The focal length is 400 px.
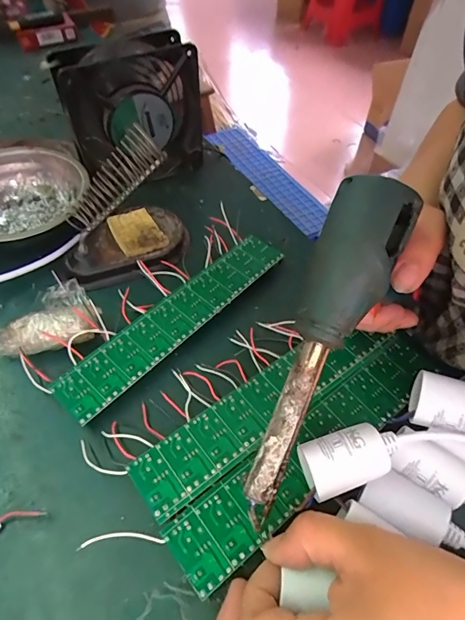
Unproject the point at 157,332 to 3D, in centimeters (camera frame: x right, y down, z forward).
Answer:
(-5.4, 1.6, 28.9)

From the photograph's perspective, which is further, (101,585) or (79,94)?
(79,94)

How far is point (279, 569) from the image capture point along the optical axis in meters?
0.192

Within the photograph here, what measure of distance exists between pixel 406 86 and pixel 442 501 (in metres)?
1.567

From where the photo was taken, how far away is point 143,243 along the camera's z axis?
1.112 ft

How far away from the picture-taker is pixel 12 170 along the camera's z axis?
39.2cm

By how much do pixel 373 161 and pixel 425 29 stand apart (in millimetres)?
586

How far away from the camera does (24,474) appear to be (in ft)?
0.785

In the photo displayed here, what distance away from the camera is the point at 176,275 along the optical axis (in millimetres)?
330

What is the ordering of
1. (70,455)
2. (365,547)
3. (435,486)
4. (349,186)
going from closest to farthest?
(365,547) < (349,186) < (435,486) < (70,455)

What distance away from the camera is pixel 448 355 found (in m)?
0.259

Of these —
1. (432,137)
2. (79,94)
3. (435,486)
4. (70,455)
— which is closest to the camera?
(435,486)

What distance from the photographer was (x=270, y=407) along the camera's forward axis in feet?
0.824

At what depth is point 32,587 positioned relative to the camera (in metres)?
0.206

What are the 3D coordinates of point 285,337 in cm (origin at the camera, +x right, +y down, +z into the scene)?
(3.9, 2.1, 29.8)

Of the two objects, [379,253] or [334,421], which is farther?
[334,421]

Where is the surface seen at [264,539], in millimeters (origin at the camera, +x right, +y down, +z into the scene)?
(17, 121, 211)

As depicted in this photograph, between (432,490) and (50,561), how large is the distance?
209 millimetres

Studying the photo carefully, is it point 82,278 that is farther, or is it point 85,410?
point 82,278

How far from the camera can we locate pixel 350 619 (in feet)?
0.500

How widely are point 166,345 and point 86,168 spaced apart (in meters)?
0.198

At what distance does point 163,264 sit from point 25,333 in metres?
0.119

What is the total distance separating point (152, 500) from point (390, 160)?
180.5 cm
